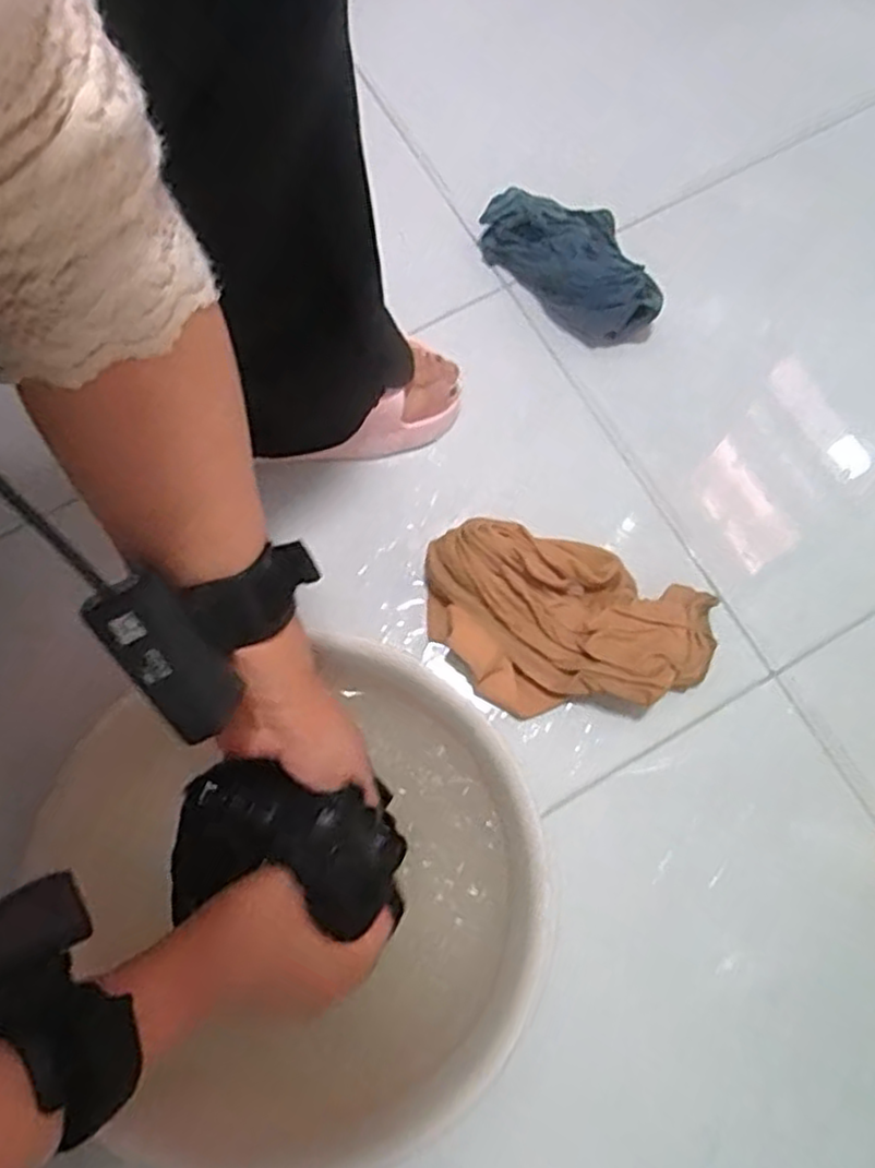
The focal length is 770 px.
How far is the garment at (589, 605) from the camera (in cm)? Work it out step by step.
Opposite edges: (424, 581), (712, 662)
Actual span ≈ 22.2 cm
Span in the image = √((712 − 424)² + (662 − 581)²) = 299 px
Depth = focal length × actual span / span in the image = 770 × 22.2 / 299 = 57.2 cm
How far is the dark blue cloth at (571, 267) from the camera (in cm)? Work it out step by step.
Opposite edges: (497, 195), (651, 328)
Actual span ≈ 17.5 cm
Span in the image = √((651 − 497)² + (328 − 195)²) = 203 px
Depth = focal length × actual span / span in the image = 770 × 17.5 / 203 = 66.4 cm
